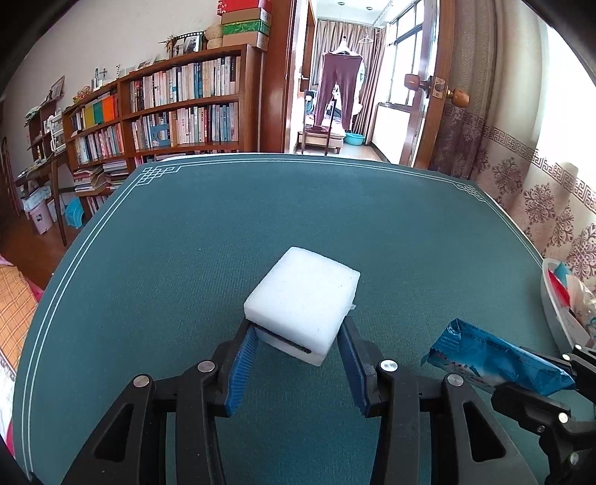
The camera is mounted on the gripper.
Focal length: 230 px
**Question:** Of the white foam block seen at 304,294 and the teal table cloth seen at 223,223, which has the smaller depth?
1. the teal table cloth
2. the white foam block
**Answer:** 2

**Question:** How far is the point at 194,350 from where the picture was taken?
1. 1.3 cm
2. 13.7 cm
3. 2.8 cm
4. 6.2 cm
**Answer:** 2

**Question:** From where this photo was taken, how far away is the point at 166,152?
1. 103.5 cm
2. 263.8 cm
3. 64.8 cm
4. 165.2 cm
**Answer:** 1

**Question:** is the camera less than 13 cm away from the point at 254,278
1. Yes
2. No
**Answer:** 2

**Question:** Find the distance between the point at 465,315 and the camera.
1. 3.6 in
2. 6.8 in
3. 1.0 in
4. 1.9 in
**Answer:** 2

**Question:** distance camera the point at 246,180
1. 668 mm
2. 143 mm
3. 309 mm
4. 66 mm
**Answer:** 3

